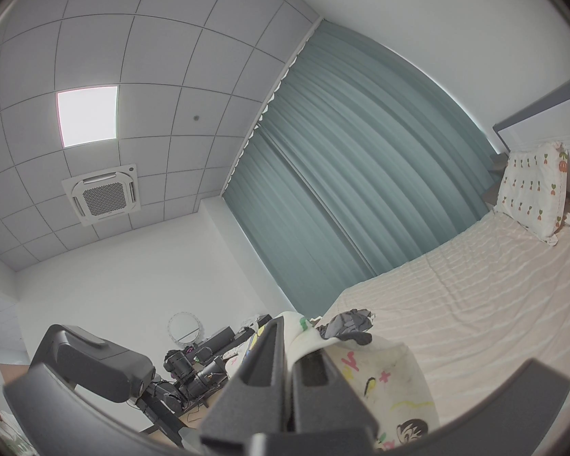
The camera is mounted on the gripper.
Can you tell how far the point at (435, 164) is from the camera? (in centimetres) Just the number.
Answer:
119
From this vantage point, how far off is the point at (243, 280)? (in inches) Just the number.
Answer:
114
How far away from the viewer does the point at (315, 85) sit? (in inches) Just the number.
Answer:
64
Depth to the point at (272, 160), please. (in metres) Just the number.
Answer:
2.36
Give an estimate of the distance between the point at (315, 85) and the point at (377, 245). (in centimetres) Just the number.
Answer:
191
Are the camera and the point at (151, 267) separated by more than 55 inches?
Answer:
yes
